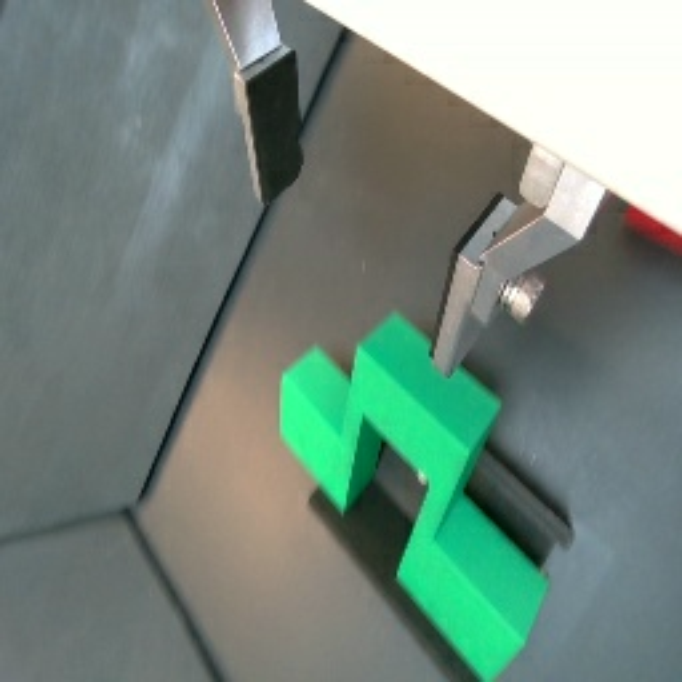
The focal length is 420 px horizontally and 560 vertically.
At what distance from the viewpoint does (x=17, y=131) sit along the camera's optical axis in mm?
297

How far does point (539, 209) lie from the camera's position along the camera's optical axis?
0.095m

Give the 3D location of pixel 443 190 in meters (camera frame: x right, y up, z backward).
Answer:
(0.074, 0.076, -0.278)

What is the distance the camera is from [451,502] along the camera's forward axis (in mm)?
195

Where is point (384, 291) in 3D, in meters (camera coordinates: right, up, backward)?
(0.036, 0.026, -0.291)

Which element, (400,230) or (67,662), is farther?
(67,662)

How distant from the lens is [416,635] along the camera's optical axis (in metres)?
0.223

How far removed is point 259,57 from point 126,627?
0.343m

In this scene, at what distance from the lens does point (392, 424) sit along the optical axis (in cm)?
19.4

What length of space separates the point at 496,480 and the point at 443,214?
137mm

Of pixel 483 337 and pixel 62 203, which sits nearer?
pixel 483 337

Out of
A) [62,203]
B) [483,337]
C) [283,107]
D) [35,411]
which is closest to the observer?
[283,107]

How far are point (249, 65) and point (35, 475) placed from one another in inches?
13.62

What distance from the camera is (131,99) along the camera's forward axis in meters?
0.305

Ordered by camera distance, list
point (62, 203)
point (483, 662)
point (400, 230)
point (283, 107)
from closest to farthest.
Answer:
point (283, 107), point (483, 662), point (400, 230), point (62, 203)

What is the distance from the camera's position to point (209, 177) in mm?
325

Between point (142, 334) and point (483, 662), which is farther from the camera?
point (142, 334)

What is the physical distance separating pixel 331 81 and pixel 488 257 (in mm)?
264

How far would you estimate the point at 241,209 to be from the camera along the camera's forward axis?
33.4cm

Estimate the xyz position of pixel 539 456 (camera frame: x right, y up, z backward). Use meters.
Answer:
(0.119, -0.050, -0.238)

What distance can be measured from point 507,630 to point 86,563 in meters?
0.339

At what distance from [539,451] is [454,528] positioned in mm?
69

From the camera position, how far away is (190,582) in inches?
13.54
